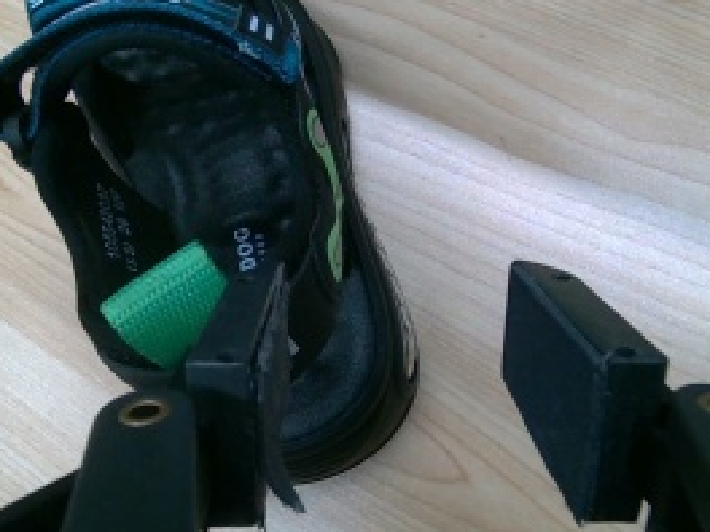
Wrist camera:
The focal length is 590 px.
Measured from the camera, is the point at (x=356, y=294) farther than the point at (x=359, y=178)? Return a boolean. Answer: False
Need the farther of the point at (x=412, y=396) and the point at (x=584, y=318) from the camera. Answer: The point at (x=412, y=396).
Distance from the point at (x=584, y=318) to the point at (x=73, y=106) in cm? Answer: 12.5 centimeters.
Where along the depth axis is the point at (x=73, y=106), counting from the camera in cm? Answer: 14.1 centimeters.
How far off is the point at (x=181, y=356) from whoever took this picture in cm? Answer: 8.2 centimeters.
I'd like the distance from the camera to the point at (x=684, y=458). Use cm. Answer: 6.3 centimeters.
Let me check the distance from the point at (x=359, y=178) to the point at (x=181, y=356). Use cm. Answer: 12.8 centimeters.
